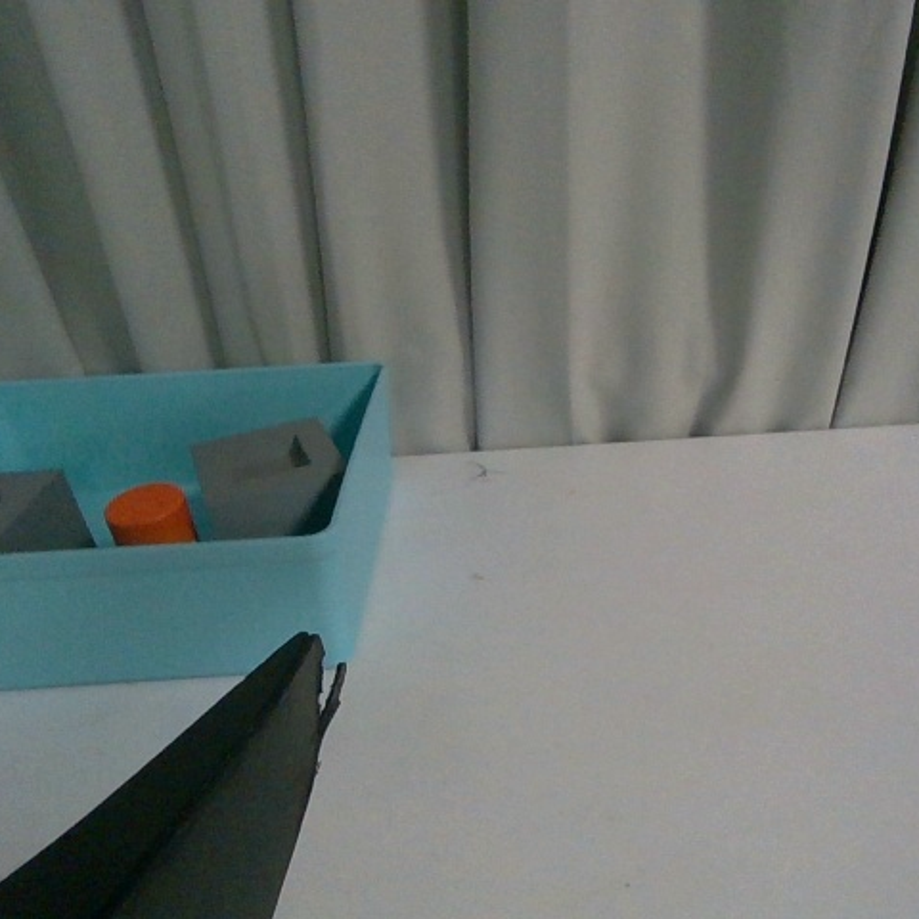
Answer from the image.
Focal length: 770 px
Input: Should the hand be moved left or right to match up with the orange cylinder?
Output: left
